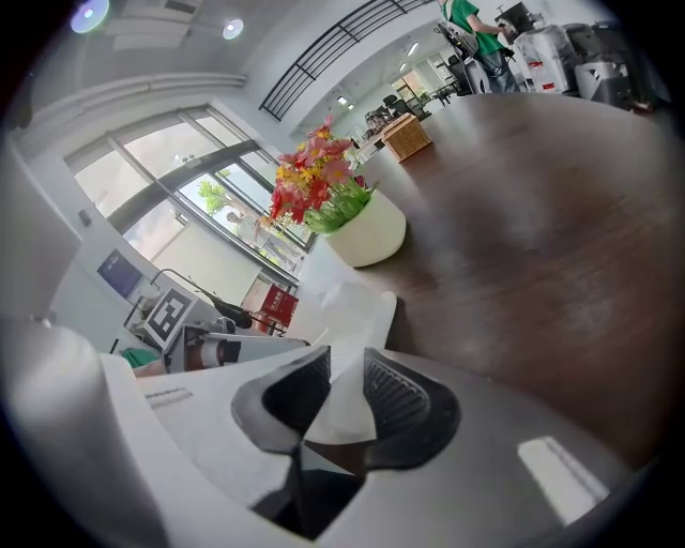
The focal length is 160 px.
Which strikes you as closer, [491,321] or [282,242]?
[491,321]

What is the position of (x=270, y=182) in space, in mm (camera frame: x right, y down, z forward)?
(-1544, -1759, 2829)

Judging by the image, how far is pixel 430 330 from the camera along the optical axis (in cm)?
11.9

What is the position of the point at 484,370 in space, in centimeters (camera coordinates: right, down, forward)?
(8.6, 6.3, 7.5)

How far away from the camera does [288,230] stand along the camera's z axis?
9.155 ft

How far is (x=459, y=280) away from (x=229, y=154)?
3.71m

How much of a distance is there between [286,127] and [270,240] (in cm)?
337.1

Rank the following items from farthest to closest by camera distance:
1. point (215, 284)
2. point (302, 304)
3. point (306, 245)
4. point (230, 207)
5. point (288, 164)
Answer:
point (306, 245), point (230, 207), point (215, 284), point (302, 304), point (288, 164)

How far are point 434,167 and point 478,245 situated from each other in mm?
240

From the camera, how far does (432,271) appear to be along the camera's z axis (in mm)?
151

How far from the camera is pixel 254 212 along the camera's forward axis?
2.37 m

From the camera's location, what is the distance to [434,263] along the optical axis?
0.508 feet

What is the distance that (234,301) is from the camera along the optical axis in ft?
5.78

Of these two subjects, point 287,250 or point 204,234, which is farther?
point 287,250

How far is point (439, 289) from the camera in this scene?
135mm

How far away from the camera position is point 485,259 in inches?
4.57

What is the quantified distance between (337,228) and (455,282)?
0.14 metres
